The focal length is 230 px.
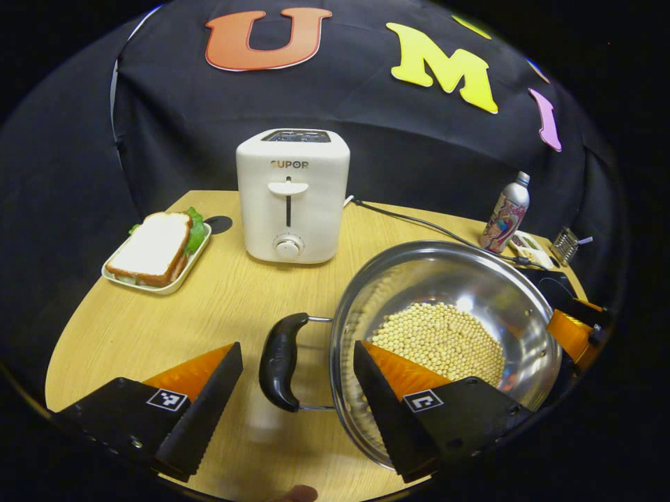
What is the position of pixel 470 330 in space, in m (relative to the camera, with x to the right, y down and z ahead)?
(0.165, 0.104, 0.214)

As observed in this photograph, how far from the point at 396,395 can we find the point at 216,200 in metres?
0.45

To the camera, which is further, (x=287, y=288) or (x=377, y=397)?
(x=287, y=288)

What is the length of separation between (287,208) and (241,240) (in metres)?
0.12

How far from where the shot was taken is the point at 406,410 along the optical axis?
0.218 feet

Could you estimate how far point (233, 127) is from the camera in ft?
1.27

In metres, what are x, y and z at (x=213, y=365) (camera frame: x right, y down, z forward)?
(-0.068, 0.076, 0.099)

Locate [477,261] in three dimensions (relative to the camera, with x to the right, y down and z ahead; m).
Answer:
(0.164, 0.013, 0.219)

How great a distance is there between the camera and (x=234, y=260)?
0.26 meters

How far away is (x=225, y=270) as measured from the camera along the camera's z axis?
24.8cm

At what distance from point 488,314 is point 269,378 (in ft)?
0.86

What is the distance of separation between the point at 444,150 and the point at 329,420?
2.042 ft

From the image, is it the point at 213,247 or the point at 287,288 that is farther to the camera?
the point at 213,247

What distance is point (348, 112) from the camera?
41.0 cm

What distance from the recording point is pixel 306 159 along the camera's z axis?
0.616 ft

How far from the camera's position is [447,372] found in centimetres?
17.4

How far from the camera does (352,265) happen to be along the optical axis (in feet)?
0.94

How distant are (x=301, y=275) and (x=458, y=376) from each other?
22.5cm

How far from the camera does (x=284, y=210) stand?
220mm

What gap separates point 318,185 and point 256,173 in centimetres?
6.1

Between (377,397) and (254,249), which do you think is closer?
(377,397)

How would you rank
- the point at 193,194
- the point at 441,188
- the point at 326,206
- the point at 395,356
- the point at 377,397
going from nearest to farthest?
the point at 377,397
the point at 395,356
the point at 326,206
the point at 193,194
the point at 441,188

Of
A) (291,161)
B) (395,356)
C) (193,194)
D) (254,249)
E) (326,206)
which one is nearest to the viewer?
(395,356)
